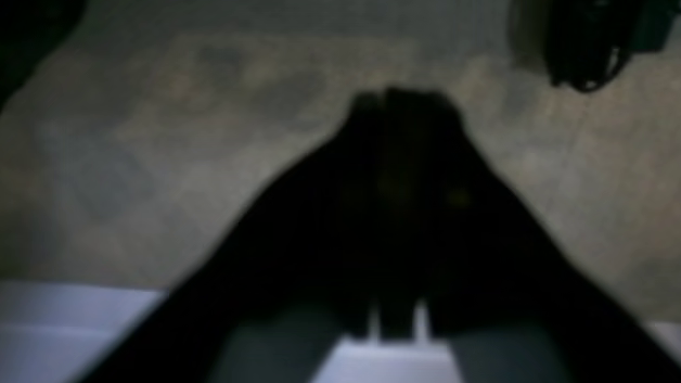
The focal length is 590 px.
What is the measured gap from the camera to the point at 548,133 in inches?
20.12

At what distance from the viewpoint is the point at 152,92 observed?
0.544 m

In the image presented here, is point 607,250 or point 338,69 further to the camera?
point 607,250

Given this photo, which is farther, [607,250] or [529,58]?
[607,250]

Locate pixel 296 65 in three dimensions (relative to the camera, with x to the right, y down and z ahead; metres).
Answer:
(-0.037, -0.107, 0.501)

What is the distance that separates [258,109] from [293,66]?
0.060 meters

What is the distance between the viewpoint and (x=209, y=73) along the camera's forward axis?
1.707 ft

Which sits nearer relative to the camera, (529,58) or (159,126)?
(529,58)

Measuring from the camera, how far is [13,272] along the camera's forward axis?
0.794 metres

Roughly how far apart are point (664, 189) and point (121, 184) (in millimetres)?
547

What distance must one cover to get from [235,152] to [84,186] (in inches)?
7.40

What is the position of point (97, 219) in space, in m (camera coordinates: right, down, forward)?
(-0.273, 0.031, 0.692)

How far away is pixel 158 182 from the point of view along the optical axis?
2.071 ft

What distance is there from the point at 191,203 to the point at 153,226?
0.069 m

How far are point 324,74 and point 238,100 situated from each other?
8.7cm

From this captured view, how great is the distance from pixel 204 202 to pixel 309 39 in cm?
24.4

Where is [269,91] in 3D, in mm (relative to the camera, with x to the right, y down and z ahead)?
(-62, -89, 524)

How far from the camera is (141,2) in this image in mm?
479

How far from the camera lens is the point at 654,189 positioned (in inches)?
21.17

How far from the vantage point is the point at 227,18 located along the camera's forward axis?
0.478 metres

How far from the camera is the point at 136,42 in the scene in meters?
0.508
